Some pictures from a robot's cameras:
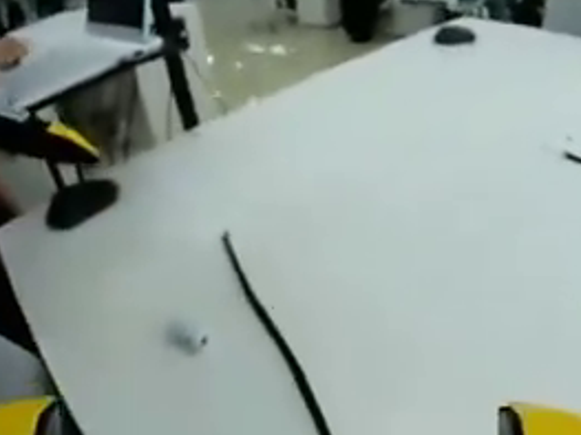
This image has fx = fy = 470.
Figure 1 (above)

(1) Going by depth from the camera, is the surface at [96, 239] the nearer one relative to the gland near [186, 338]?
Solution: No
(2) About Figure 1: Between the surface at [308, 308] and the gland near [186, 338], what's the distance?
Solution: 102 mm
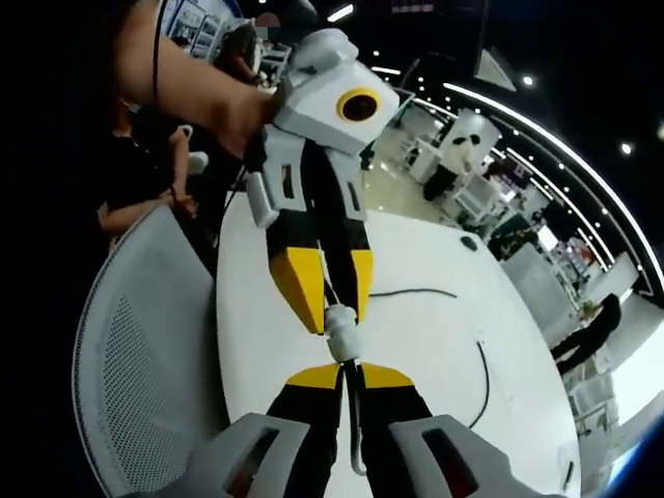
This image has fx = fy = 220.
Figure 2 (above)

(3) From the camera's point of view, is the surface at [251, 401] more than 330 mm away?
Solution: No
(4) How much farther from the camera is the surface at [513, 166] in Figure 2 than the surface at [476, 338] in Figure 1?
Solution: 2180 mm
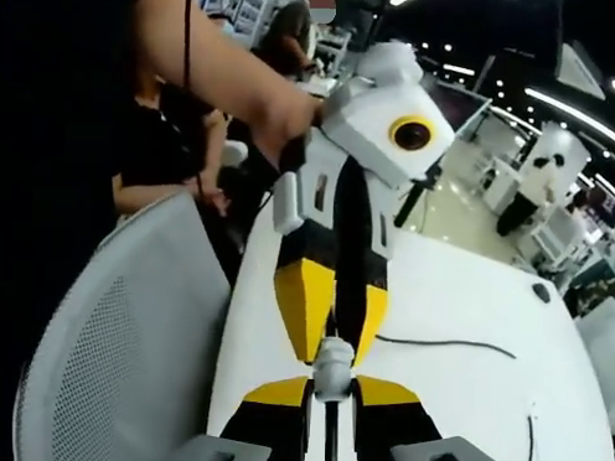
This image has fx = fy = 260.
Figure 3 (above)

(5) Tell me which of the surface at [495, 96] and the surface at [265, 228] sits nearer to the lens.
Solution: The surface at [265, 228]
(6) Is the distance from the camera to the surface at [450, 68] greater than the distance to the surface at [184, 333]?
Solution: Yes
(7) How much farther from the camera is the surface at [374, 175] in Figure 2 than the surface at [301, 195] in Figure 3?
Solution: 3117 mm
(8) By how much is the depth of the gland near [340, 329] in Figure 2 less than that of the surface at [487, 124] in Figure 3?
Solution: 4375 mm
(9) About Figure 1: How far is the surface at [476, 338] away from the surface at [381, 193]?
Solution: 219 mm
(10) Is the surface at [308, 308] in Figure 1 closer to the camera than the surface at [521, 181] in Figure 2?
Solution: Yes
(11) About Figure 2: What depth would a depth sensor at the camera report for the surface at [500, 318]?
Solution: 604 mm
